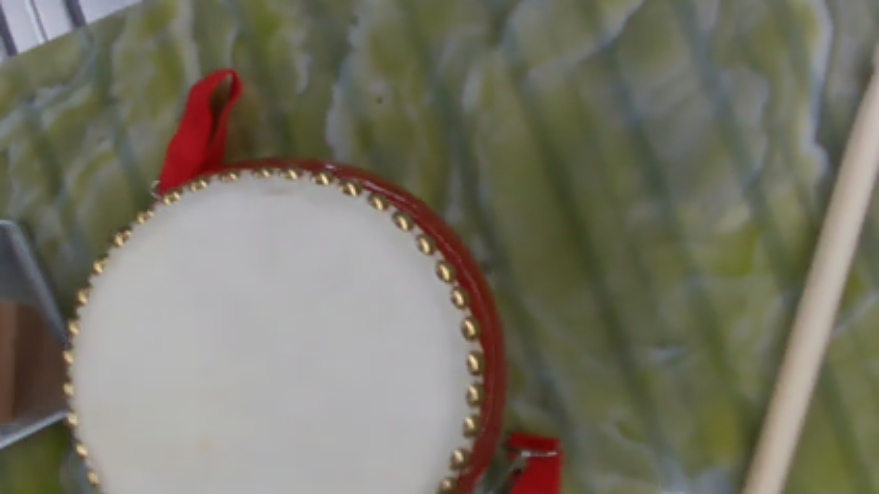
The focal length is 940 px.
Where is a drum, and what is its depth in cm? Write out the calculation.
Location: (285, 385)
Edges: (69, 397), (495, 314)
Span in pixels = √((495 − 69)² + (397 − 314)²) = 434 px
True span ≈ 17.3 cm
Depth = focal length × true span / span in pixels = 940 × 17.3 / 434 = 37.5 cm
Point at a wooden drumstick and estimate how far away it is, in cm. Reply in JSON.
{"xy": [811, 331], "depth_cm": 42.5}
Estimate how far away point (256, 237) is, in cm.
35.7
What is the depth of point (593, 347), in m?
0.452
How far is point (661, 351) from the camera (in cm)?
44.7
